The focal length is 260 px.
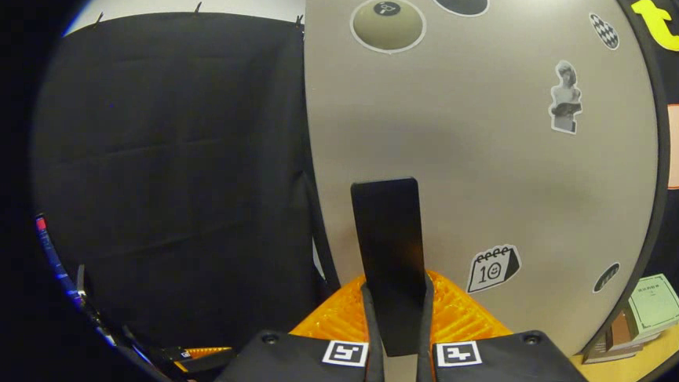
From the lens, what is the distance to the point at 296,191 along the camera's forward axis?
1.284 m

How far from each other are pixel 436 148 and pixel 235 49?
52.17 inches

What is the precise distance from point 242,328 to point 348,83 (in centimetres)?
134.2

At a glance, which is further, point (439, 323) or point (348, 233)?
point (348, 233)

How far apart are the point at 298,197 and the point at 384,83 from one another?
3.881 ft

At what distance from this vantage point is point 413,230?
11.2 centimetres

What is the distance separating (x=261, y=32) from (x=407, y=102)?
1.441m

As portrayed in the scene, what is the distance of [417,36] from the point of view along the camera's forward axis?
126 millimetres

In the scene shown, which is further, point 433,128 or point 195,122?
point 195,122

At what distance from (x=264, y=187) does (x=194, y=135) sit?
1.445 ft

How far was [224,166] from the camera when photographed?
104.6cm

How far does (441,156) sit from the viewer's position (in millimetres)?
139

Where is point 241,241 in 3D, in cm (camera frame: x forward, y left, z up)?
(108.9, 46.4, -26.8)

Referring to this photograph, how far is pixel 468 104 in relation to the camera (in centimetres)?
12.9

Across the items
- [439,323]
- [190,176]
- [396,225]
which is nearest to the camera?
[439,323]

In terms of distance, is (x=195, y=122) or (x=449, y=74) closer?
(x=449, y=74)

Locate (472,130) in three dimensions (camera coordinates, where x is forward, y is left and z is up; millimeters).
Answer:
(131, -79, 41)

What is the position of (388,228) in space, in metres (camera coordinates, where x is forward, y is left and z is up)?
(0.113, -0.022, -0.020)

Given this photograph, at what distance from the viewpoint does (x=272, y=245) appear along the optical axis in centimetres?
119.9

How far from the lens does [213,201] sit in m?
1.006

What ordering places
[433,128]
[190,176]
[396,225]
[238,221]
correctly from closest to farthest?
[396,225], [433,128], [190,176], [238,221]

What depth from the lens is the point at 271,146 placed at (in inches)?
47.46

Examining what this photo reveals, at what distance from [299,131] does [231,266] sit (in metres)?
0.808
